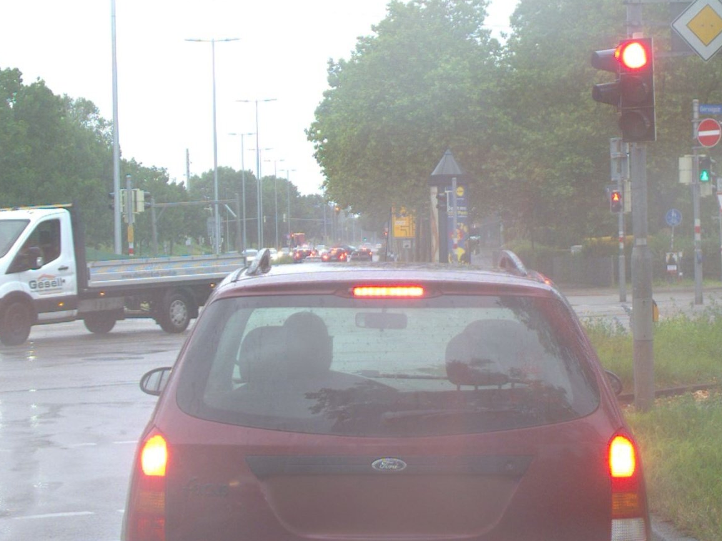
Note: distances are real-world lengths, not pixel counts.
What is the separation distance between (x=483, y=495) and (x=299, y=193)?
1013 millimetres

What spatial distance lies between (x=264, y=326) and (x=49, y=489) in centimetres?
77

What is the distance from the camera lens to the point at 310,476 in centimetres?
607

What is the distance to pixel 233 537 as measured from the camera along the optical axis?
240 inches

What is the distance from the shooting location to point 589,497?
610cm

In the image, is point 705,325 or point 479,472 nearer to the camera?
point 479,472

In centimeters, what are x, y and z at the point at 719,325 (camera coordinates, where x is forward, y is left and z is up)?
(2388, -400, -61)

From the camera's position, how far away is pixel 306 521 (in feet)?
19.7

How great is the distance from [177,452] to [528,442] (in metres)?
1.01

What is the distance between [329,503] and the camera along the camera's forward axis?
19.9 feet

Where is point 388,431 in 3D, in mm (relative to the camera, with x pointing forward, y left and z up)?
(6160, -80, -461)

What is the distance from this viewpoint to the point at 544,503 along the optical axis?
19.9 feet

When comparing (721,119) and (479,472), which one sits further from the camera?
(721,119)

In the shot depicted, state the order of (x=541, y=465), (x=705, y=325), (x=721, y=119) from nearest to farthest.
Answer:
(x=541, y=465), (x=705, y=325), (x=721, y=119)

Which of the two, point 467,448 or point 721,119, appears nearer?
point 467,448

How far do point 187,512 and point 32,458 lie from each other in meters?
0.47

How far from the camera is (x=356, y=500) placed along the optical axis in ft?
20.0

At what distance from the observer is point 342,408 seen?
614cm

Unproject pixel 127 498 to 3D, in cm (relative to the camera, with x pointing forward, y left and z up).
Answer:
(608, 66, -65)

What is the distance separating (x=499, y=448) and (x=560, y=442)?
0.18 m

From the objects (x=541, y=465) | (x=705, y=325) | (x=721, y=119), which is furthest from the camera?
(x=721, y=119)

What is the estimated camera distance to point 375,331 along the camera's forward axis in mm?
6111

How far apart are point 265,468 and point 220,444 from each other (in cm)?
15
